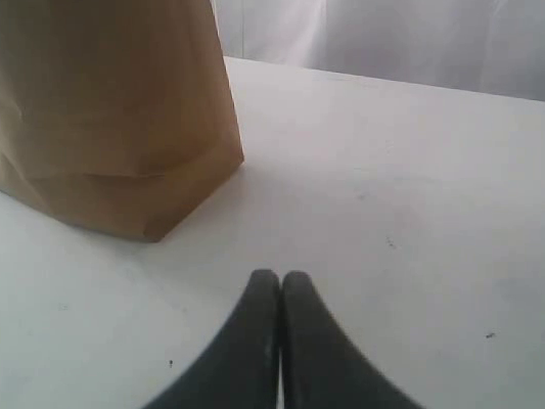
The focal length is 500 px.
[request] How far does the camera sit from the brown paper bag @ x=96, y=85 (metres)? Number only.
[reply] 0.327
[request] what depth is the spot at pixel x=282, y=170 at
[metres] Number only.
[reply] 0.517
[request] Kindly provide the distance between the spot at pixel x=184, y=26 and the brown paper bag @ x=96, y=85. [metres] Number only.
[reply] 0.076
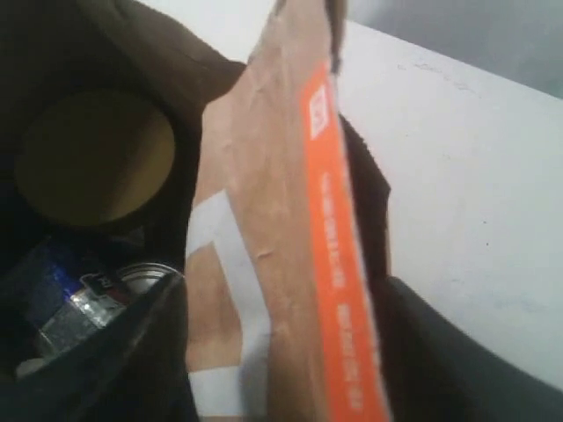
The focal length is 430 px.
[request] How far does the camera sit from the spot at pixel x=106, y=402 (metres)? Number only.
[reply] 0.067
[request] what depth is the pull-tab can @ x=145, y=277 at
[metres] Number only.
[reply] 0.272
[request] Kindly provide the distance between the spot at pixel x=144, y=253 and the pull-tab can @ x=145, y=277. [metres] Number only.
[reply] 0.015
